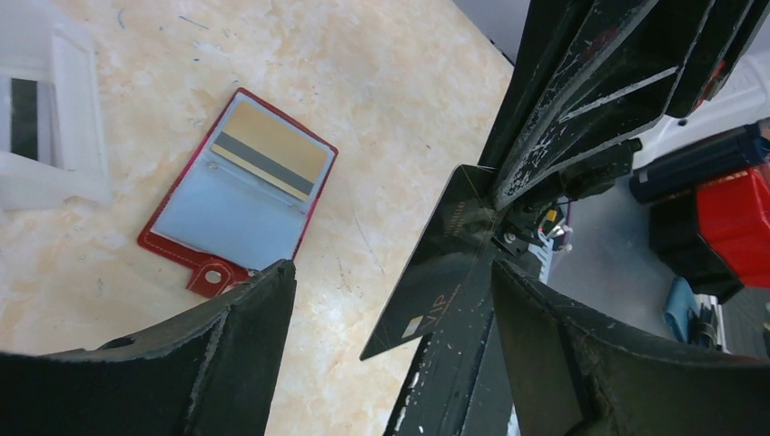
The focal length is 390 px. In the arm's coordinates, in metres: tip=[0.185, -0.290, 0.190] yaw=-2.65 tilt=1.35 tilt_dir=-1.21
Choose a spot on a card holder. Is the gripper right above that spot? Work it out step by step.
Card holder: at (225, 226)
Where the gripper would land: (391, 268)
Offset right in the picture ≈ -0.047 m
Offset up in the picture ≈ 0.072 m
Picture right, in the arm's axes = (cos(yaw), sin(yaw)) = (cos(-2.65), sin(-2.65)) = (-0.882, -0.472)
Picture up, in the arm's axes = (-sin(yaw), cos(yaw)) = (0.472, -0.882)
Move = offset right × picture right + offset up × picture up = -0.047 × (-0.882, -0.472) + 0.072 × (0.472, -0.882) = (0.075, -0.041) m
Goal = tip + move = (0.185, -0.290) + (0.075, -0.041) = (0.260, -0.331) m
Length of the move = √(0.075² + (-0.041)²) = 0.085 m
Lined up (within 0.02 m)? 0.085 ≥ 0.02, so no
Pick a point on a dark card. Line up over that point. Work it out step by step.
Dark card: at (437, 274)
Where the gripper would land: (391, 268)
Offset right in the picture ≈ 0.017 m
Offset up in the picture ≈ -0.001 m
Picture right, in the arm's axes = (cos(yaw), sin(yaw)) = (cos(-2.65), sin(-2.65)) = (-0.882, -0.472)
Picture up, in the arm's axes = (-sin(yaw), cos(yaw)) = (0.472, -0.882)
Move = offset right × picture right + offset up × picture up = 0.017 × (-0.882, -0.472) + (-0.001) × (0.472, -0.882) = (-0.015, -0.007) m
Goal = tip + move = (0.185, -0.290) + (-0.015, -0.007) = (0.170, -0.297) m
Length of the move = √((-0.015)² + (-0.007)²) = 0.017 m
Lined up to begin with (within 0.02 m)? 0.017 < 0.02, so yes
